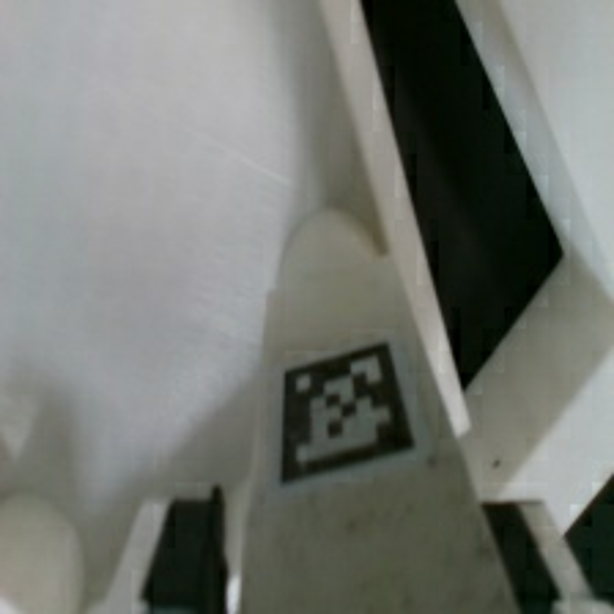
- Can you measure the point at (193, 330) to the point at (418, 171)? Give it in metres.
- 0.070m
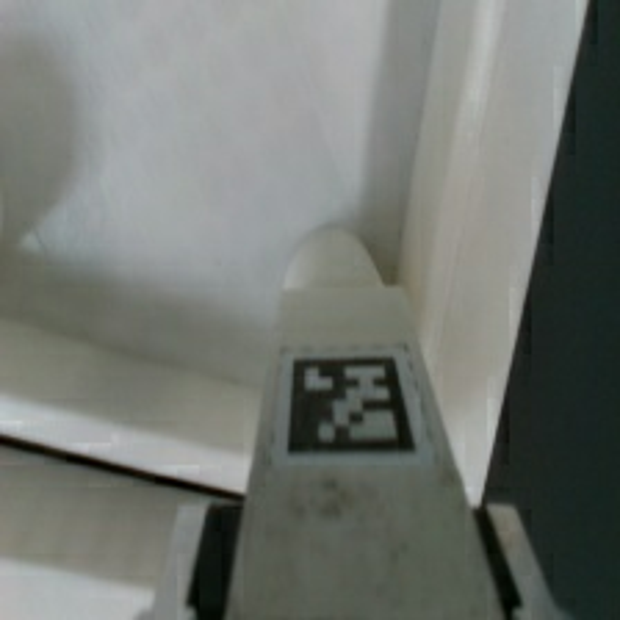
- Can you measure the point at (98, 159) to the point at (358, 308)? Give it in metres.
- 0.079m
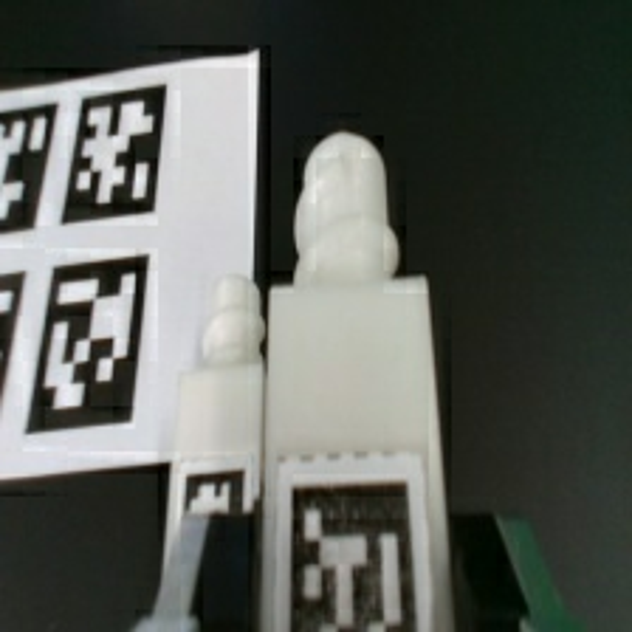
- Can you measure the point at (469, 416) to the point at (562, 181)? Give it in metres.
- 0.082m
